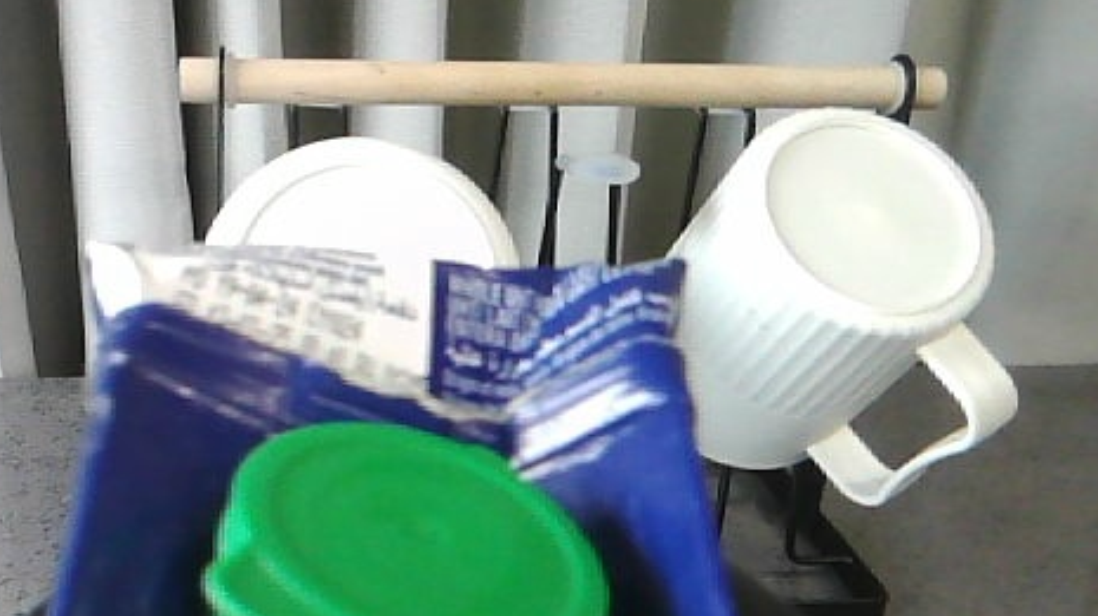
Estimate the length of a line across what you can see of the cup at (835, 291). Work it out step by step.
Physical size ≈ 12.6 cm
Opposite edges: (808, 111), (867, 503)
Size in pixels = sqrt((867 - 808)^2 + (503 - 111)^2) = 396 px
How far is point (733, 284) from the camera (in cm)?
33.3
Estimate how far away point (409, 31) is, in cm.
49.9
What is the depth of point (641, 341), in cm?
11.7
